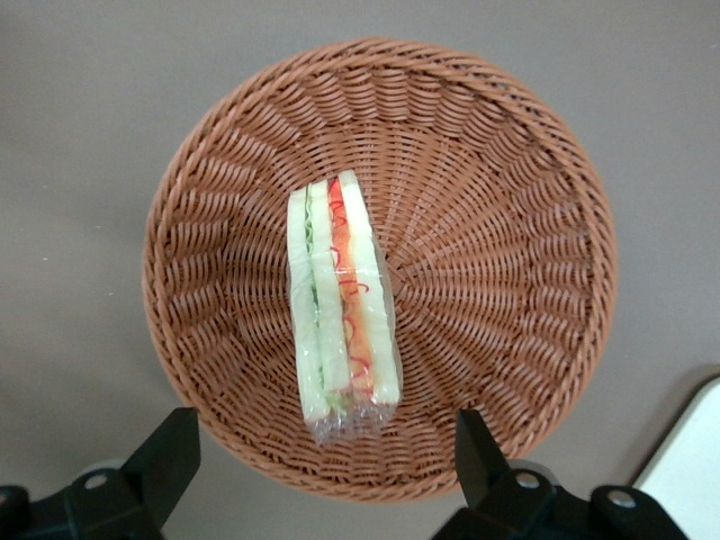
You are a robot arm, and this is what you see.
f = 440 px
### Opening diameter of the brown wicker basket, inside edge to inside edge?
About 0.274 m

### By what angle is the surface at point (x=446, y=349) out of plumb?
About 85 degrees

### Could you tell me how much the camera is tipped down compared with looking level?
About 80 degrees

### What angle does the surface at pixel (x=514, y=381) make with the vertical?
About 27 degrees

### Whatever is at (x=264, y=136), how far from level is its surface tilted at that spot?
About 62 degrees

